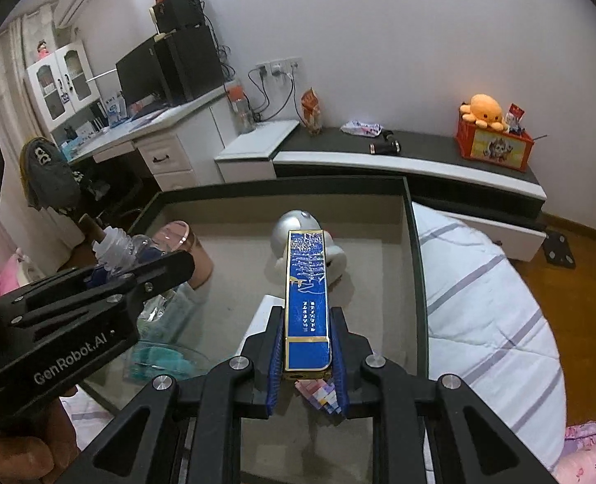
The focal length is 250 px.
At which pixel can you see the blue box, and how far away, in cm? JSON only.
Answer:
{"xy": [308, 291], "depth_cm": 11.3}

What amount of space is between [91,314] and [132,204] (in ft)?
7.169

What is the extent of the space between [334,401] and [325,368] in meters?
0.059

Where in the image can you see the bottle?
(116,245)

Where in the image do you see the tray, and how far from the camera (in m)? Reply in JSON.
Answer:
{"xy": [416, 258], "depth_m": 0.155}

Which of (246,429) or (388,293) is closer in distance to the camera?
(246,429)

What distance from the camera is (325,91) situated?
1.069m

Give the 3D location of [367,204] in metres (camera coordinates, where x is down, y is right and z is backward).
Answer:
(-0.035, 0.064, -0.227)

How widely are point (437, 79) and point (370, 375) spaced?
4.013ft

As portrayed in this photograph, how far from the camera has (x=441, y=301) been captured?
0.173 meters

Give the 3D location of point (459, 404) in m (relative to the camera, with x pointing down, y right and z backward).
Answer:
(0.044, 0.044, -0.048)

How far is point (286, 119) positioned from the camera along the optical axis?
1248 mm

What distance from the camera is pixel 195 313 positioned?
212mm

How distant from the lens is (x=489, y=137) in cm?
72.5

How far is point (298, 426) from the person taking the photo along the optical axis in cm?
13.5

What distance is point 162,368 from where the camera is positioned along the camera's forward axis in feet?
0.403

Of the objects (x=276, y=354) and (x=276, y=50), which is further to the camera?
(x=276, y=50)

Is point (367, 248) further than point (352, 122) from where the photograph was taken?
No

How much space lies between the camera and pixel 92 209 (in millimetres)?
1328

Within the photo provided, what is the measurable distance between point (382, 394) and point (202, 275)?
0.681 ft

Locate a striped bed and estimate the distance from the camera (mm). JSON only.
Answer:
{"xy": [486, 291], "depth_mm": 167}
